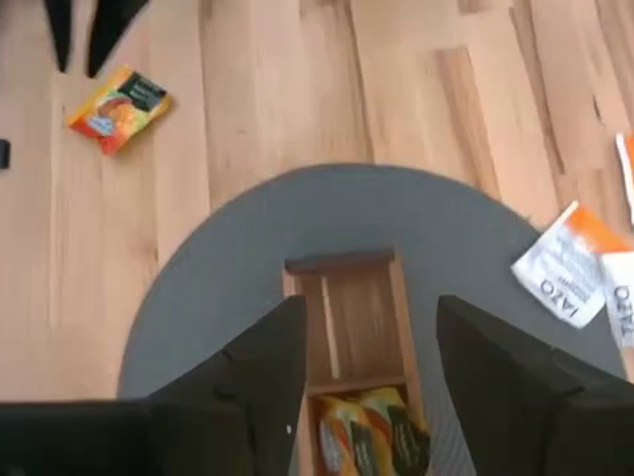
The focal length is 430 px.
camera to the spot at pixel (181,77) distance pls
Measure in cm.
Roughly 38.4 cm.

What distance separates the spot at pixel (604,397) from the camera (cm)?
Depth: 5.7 cm.

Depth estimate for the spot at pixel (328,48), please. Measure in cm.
It's roughly 37.3 cm from the lens.

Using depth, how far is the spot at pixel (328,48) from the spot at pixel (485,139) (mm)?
156 mm

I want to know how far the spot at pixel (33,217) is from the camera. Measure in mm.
Somewhere near 371 mm.

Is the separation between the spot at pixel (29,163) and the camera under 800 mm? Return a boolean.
true

